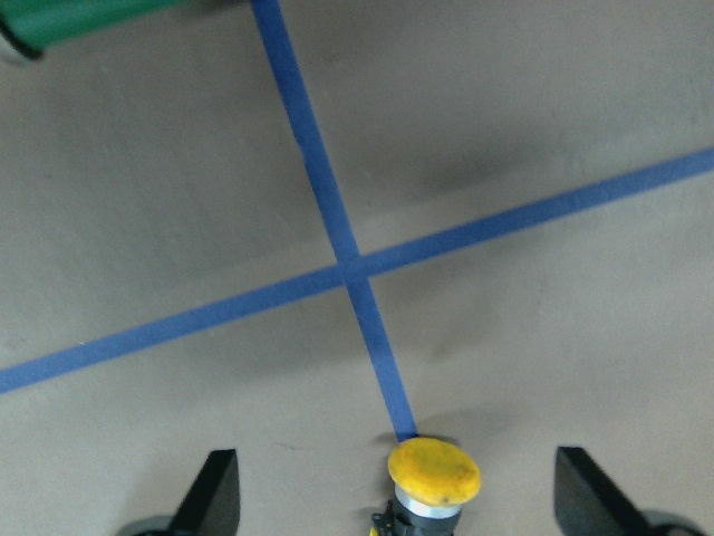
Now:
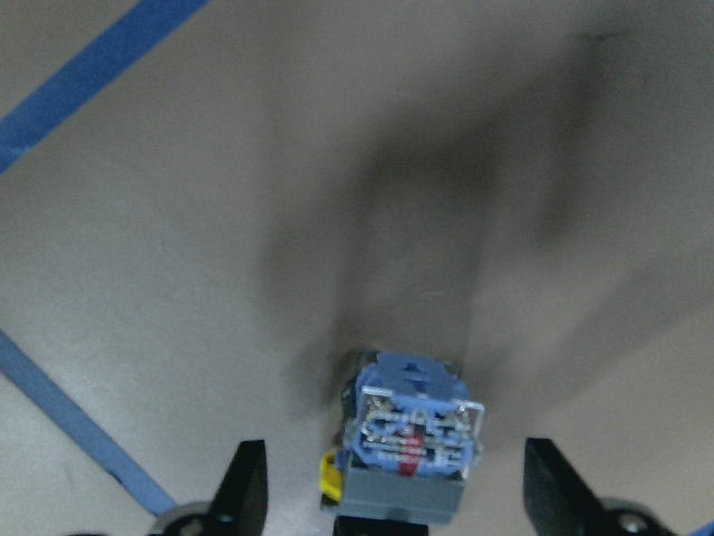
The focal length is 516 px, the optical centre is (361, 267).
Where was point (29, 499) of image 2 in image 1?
out of view
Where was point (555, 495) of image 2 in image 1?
on the gripper
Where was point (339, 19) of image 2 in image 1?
[130, 378]
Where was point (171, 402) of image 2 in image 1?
out of view
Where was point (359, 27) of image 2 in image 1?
[141, 385]
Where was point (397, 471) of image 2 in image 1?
out of view
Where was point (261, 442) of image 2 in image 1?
on the gripper
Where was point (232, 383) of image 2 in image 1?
out of view
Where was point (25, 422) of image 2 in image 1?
out of view
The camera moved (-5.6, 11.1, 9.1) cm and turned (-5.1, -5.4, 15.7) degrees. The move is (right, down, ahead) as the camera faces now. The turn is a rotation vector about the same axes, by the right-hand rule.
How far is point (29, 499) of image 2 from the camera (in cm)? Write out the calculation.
Match in image 1: out of view, so can't triangulate
Estimated depth ≈ 16.9 cm
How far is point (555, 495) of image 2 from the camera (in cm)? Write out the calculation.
Match in image 1: it moves with the camera, so can't triangulate
Estimated depth ≈ 12.8 cm
